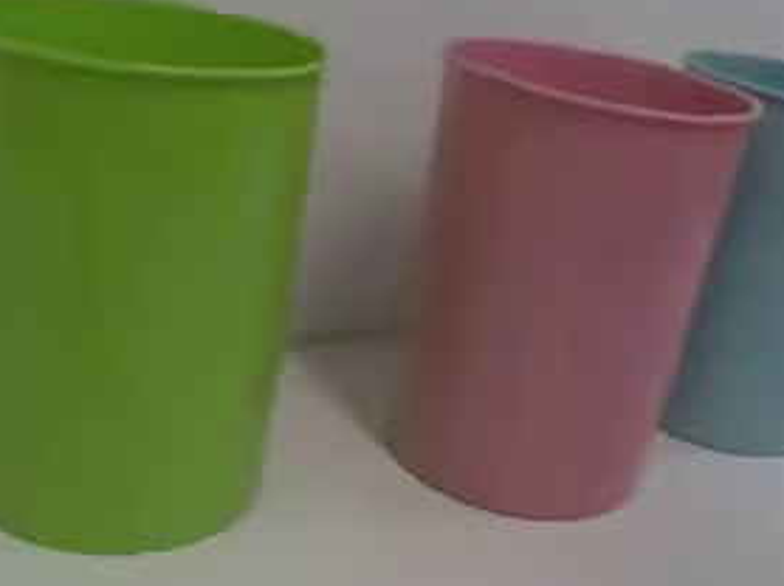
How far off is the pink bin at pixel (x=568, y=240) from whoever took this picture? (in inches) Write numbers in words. Twenty-one inches
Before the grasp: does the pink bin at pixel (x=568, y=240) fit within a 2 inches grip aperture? No
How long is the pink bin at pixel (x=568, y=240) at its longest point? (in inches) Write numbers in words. Eleven inches
